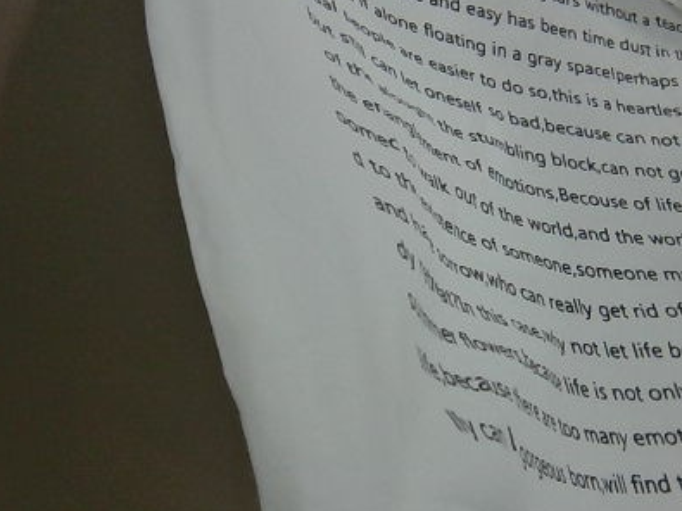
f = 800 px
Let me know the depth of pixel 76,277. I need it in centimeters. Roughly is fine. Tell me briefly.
Pixel 76,277 is at a depth of 35 cm.
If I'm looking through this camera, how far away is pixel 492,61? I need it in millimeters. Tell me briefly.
In camera coordinates, pixel 492,61 has a depth of 441 mm.
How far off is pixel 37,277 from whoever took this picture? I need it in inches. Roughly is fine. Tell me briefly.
The camera sees pixel 37,277 at a depth of 13 in.
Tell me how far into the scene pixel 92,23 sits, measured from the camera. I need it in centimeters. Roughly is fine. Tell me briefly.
Along the camera's viewing axis, pixel 92,23 is 37 cm out.
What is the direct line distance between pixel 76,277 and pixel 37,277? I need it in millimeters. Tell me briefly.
Taking depth into account, pixel 76,277 and pixel 37,277 are 16 mm apart.
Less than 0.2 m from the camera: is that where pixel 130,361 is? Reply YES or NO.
NO
